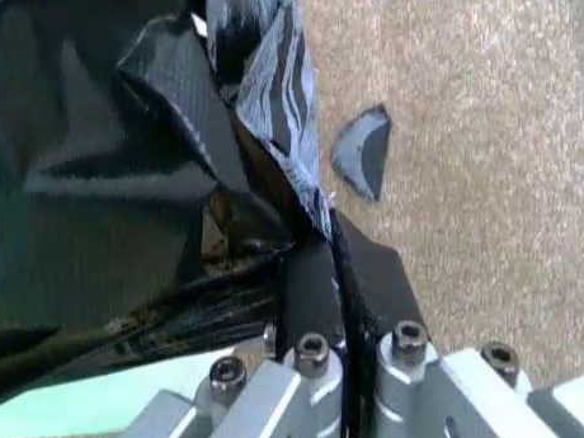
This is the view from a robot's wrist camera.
Prompt: Quick check: how far is pixel (521, 315) from pixel (490, 215) in cm?
Response: 6.3 cm

Prompt: Quick check: how far is pixel (441, 296) from pixel (514, 161) in cm?
Response: 11.1 cm

Prompt: Quick check: how far is pixel (555, 93) from pixel (431, 224) in cm?
Response: 14.5 cm

Prompt: At what distance from the camera does pixel (431, 224) appear in cm?
Response: 33.9 cm

Prompt: I want to know how far pixel (535, 36) is from the camera. [cm]
Response: 38.0 cm

